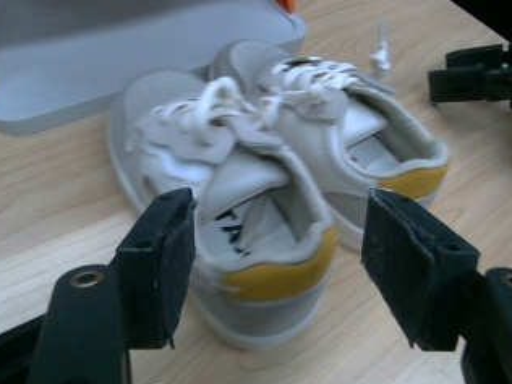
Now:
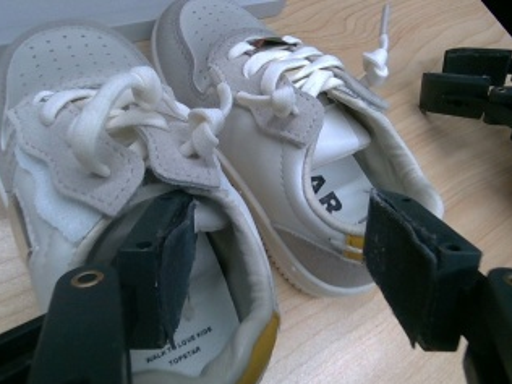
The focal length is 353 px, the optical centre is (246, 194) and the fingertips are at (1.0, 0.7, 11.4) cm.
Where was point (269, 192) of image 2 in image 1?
[314, 162]
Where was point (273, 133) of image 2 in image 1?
[311, 118]
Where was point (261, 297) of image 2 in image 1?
[321, 218]
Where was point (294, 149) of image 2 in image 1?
[328, 126]
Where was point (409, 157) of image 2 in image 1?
[418, 127]
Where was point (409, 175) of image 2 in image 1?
[420, 139]
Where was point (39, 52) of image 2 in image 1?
[142, 89]
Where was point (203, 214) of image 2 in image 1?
[270, 172]
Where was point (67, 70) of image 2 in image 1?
[163, 97]
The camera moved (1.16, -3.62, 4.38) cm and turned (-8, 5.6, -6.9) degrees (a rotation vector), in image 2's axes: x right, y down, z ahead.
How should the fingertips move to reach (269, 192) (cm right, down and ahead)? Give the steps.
Match in image 1: (314, 162)
Lens distortion: small
Without the rotation = (314, 162) rotated by (8, -5.6, 6.9) degrees = (286, 119)
Disparity in y = 119 - 192 = -73 px
Pixels from centre = 119 - 194 = -75 px
Depth = (focal length * move down - pixels from centre * move ahead) / disparity = (353 * (-3.62) - (-75) * 4.38) / (-73) = (-1277.86 - (-328.5)) / (-73) = -949.36 / (-73) = 13.0 cm
Right of the camera = (x - centre x) * depth / focal length = (269 - 246) * 13.0 / 353 = 0.8 cm
Down from the camera = (y - centre y) * depth / focal length = (192 - 194) * 13.0 / 353 = -0.1 cm
Offset = (right, down, depth) - fingertips = (0.8, -0.1, 13.0) - (1.0, 0.7, 11.4) = (-0.2, -0.8, 1.6) cm
Between the fingers? no
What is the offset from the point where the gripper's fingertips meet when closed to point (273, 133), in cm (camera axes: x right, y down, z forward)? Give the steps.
Match in image 1: (311, 118)
Lens distortion: small
Without the rotation = (311, 118) rotated by (8, -5.6, 6.9) degrees = (290, 73)
Disparity in y = 73 - 133 = -60 px
Pixels from centre = 73 - 194 = -121 px
Depth = (focal length * move down - pixels from centre * move ahead) / disparity = (353 * (-3.62) - (-121) * 4.38) / (-60) = (-1277.86 - (-529.98)) / (-60) = -747.88 / (-60) = 12.5 cm
Right of the camera = (x - centre x) * depth / focal length = (273 - 246) * 12.5 / 353 = 1.0 cm
Down from the camera = (y - centre y) * depth / focal length = (133 - 194) * 12.5 / 353 = -2.2 cm
Offset = (right, down, depth) - fingertips = (1.0, -2.2, 12.5) - (1.0, 0.7, 11.4) = (0.0, -2.9, 1.1) cm
Between the fingers? no
